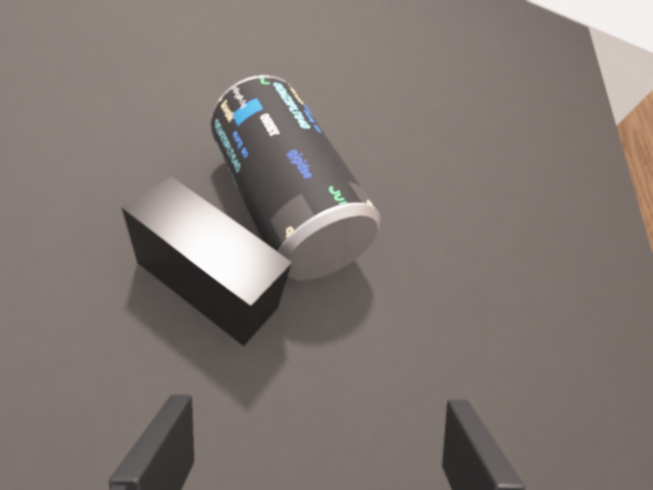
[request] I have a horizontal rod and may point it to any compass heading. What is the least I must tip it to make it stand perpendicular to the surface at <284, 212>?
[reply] 38°
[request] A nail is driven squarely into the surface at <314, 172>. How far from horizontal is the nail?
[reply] 82°
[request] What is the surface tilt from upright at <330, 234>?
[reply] 0°
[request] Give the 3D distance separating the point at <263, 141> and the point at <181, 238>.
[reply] 7.4 cm
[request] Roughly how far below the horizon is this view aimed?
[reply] 51°
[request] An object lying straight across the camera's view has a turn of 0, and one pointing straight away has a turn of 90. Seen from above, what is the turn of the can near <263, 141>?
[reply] 63°
